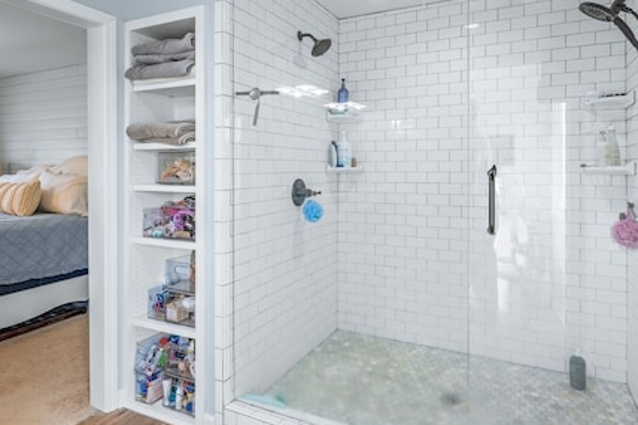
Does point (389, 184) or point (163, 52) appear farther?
point (389, 184)

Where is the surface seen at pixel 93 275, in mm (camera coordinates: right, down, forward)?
(-1239, 336, 2401)

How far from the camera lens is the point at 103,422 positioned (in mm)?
2323

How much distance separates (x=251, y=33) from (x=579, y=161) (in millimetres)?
1761

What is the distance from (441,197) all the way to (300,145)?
95cm

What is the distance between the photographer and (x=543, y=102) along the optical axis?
6.28 feet

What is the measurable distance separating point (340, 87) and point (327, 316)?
5.07 ft

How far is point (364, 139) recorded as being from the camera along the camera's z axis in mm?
2711

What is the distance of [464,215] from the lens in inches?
97.5

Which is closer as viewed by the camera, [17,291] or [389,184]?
[389,184]

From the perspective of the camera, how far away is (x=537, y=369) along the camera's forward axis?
2.01 metres

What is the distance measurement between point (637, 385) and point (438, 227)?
122 cm

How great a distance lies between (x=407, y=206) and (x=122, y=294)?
1753 millimetres

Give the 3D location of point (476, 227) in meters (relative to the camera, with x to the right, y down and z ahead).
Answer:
(0.82, 0.07, 2.15)

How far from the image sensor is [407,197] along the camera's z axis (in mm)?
2702

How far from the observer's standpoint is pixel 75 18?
6.91 ft

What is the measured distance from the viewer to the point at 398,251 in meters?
2.76

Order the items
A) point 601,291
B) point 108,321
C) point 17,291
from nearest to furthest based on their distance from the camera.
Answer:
point 601,291 < point 108,321 < point 17,291

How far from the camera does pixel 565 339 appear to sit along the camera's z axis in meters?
2.02

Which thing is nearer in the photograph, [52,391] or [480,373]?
[480,373]

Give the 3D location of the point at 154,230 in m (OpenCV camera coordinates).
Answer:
(-0.91, 0.09, 2.39)

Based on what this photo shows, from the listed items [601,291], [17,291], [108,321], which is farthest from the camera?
[17,291]

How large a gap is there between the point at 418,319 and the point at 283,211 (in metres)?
1.13
